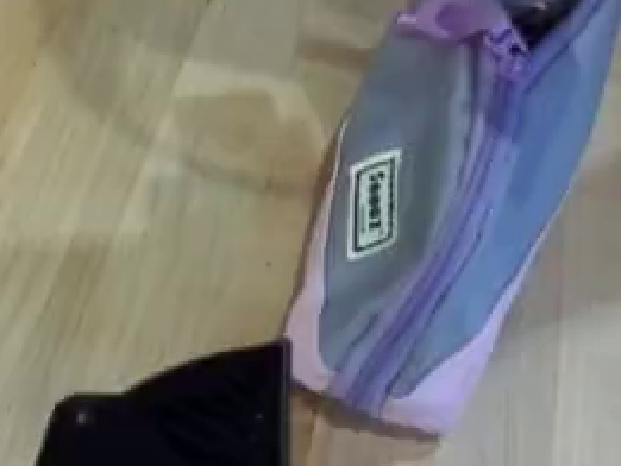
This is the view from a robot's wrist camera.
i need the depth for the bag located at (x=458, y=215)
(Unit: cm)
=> 26.6 centimetres from the camera.
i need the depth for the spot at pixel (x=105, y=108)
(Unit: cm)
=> 36.4 centimetres from the camera.
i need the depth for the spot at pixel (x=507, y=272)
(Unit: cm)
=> 28.4 centimetres from the camera.
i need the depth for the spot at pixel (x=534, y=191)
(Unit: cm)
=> 28.8 centimetres from the camera.
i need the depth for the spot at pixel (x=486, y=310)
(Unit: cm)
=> 28.4 centimetres from the camera.
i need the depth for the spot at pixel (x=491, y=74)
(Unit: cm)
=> 28.2 centimetres from the camera.
